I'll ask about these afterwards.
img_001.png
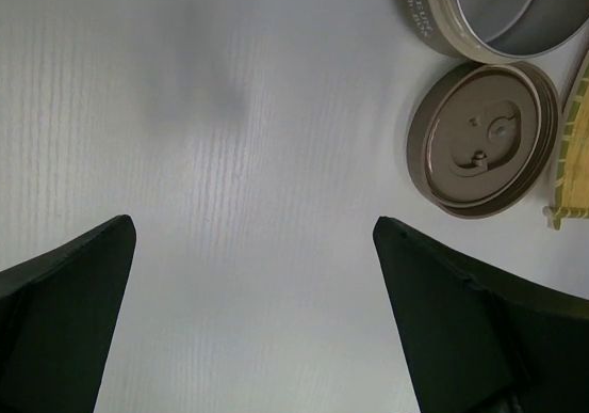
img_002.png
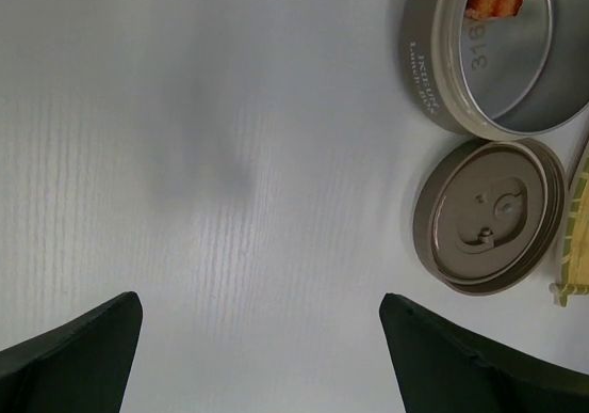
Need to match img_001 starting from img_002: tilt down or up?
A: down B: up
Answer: A
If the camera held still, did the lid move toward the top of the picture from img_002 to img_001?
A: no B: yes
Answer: B
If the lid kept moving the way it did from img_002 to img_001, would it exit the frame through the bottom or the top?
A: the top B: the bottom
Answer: A
